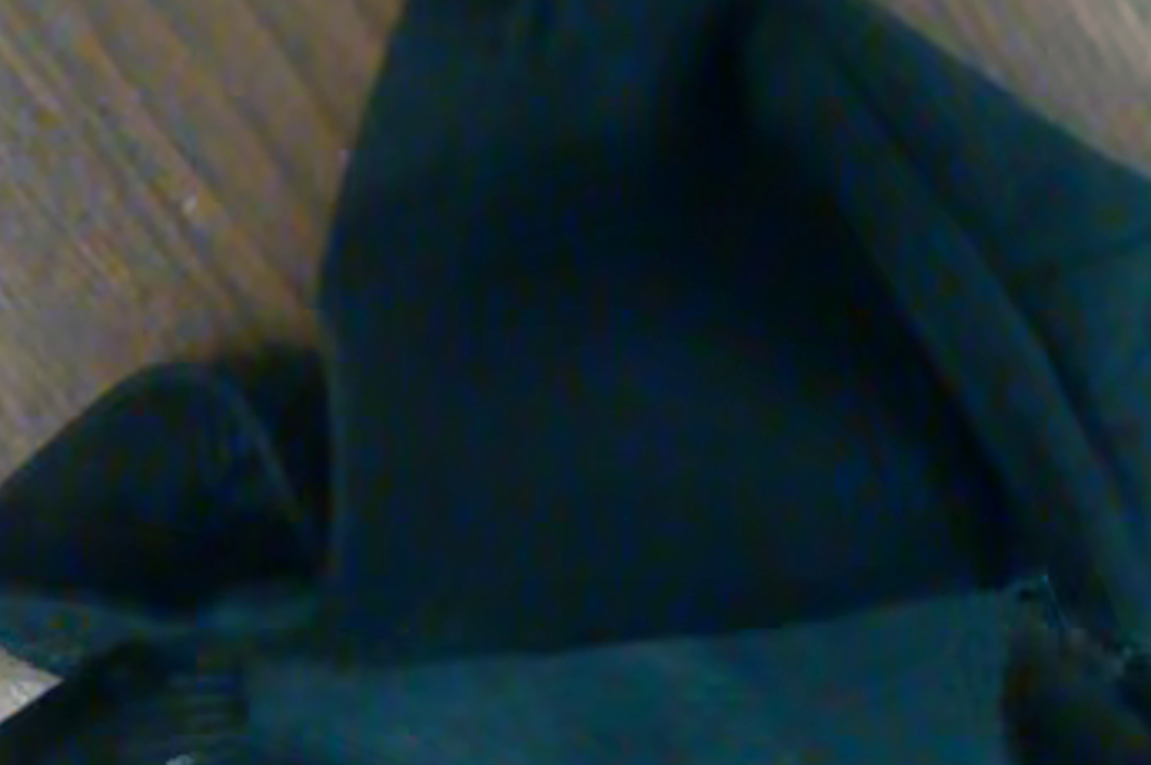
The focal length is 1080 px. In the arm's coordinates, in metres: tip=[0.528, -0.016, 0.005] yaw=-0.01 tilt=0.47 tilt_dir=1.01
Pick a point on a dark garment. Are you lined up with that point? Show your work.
Dark garment: at (796, 364)
Going straight down, the gripper lands at: (585, 606)
Offset right in the picture ≈ 0.022 m
Offset up in the picture ≈ 0.023 m
Picture right, in the arm's axes = (cos(yaw), sin(yaw)) = (cos(-0.01), sin(-0.01)) = (1.000, -0.010)
Picture up, in the arm's axes = (-sin(yaw), cos(yaw)) = (0.010, 1.000)
Move = offset right × picture right + offset up × picture up = 0.022 × (1.000, -0.010) + 0.023 × (0.010, 1.000) = (0.022, 0.023) m
Goal = tip + move = (0.528, -0.016) + (0.022, 0.023) = (0.550, 0.007) m
Distance to move = √(0.022² + 0.023²) = 0.032 m
Lined up (within 0.02 m)? 0.032 ≥ 0.02, so no
